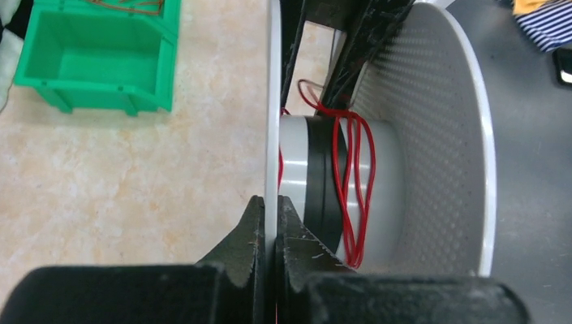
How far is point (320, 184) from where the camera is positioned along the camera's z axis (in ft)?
0.535

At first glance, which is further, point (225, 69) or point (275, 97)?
point (225, 69)

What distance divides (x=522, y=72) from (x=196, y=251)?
0.642 metres

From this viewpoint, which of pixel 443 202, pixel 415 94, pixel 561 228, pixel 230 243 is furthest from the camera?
pixel 561 228

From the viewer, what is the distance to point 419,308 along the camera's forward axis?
34mm

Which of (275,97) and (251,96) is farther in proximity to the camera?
(251,96)

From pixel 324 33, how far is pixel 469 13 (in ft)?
0.971

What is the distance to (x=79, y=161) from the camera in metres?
0.465

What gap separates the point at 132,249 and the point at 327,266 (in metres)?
0.427

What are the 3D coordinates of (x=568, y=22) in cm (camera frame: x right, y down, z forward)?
(52.3, -25.9, 66.1)

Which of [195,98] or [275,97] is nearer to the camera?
[275,97]

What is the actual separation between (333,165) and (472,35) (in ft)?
2.067

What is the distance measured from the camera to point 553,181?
585 mm

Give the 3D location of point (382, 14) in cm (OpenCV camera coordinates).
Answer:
(4.7, -7.3, 17.3)

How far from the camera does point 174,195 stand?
1.557ft

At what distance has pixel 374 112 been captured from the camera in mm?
204

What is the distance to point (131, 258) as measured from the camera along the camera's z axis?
0.441 metres

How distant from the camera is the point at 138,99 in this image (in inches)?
17.82

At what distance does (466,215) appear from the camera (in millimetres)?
119

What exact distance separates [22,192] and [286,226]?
1.566 feet

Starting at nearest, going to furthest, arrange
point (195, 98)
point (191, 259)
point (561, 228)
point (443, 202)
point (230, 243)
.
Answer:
point (230, 243) < point (443, 202) < point (191, 259) < point (195, 98) < point (561, 228)

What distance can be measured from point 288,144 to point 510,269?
51.5 cm

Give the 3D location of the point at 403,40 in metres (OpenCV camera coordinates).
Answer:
(0.057, -0.059, 0.170)
